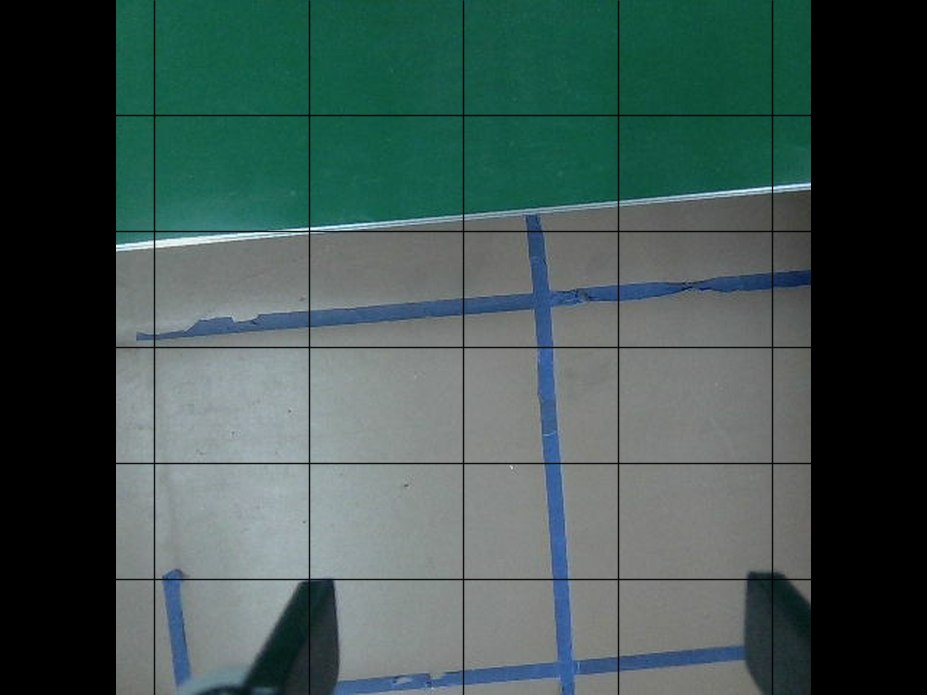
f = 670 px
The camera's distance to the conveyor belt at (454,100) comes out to 34.0 centimeters.
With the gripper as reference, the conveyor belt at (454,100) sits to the left.
